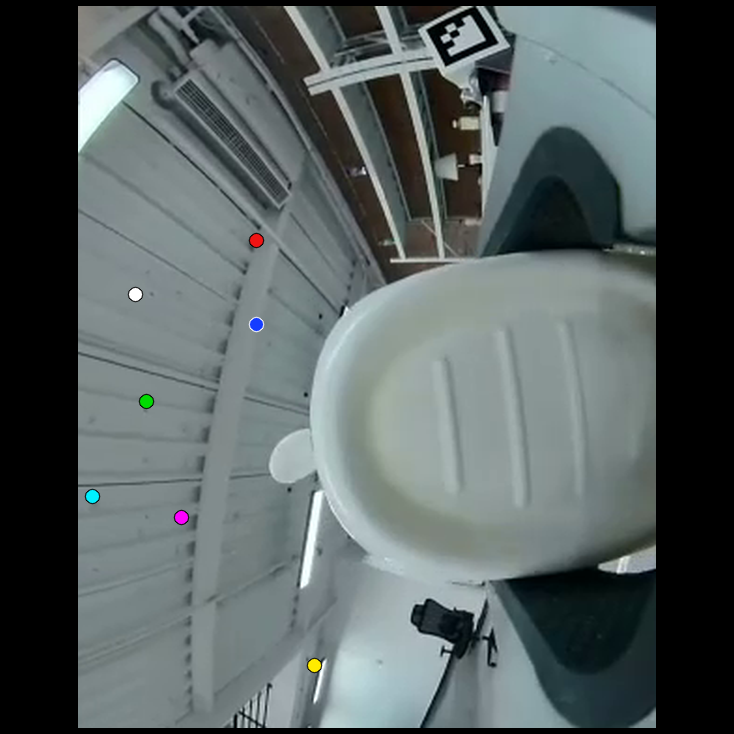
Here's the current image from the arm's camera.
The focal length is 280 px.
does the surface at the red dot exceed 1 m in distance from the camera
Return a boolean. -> True
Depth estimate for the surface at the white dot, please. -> Approximately 1.35 m
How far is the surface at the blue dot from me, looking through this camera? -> Approximately 2.10 m
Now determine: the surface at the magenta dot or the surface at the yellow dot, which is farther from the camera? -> The surface at the yellow dot
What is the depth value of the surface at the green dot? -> Approximately 1.43 m
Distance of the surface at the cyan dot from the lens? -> Approximately 1.02 m
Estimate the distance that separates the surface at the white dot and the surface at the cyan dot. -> Approximately 1.18 m
